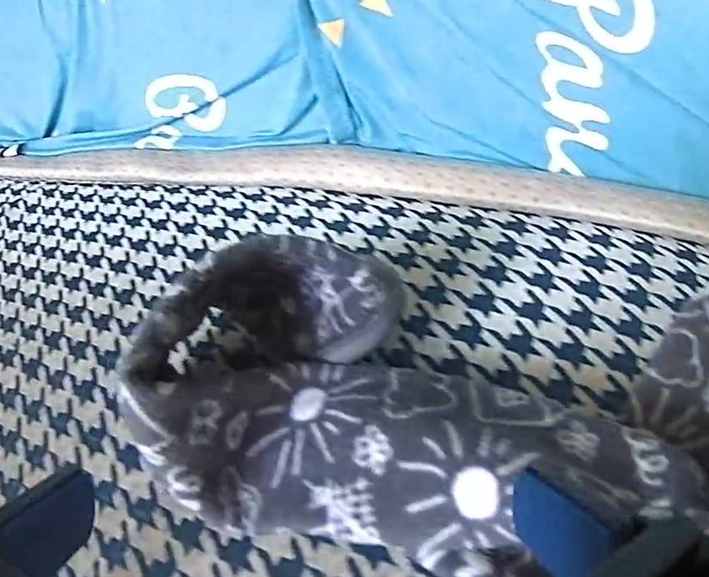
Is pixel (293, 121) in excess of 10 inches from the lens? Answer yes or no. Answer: Yes
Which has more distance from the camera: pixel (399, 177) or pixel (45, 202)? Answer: Pixel (45, 202)
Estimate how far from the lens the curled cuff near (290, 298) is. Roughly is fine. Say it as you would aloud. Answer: Ten inches
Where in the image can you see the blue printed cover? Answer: (463, 56)
